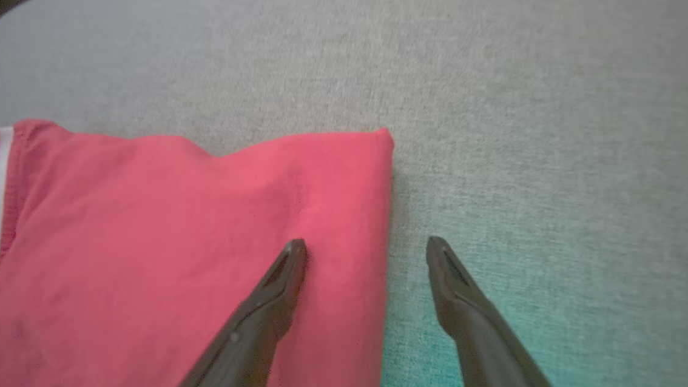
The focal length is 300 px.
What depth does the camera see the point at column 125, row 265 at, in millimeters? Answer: It's roughly 114 mm from the lens.
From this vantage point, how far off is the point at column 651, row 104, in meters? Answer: I'd say 0.119 m.
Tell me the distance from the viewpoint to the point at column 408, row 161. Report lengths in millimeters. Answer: Looks like 133 mm.
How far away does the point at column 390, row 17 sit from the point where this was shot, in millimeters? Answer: Estimated at 180 mm.
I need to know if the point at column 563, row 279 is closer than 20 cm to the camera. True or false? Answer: true
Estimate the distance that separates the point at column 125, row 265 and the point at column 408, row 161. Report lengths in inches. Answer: About 4.8 in.
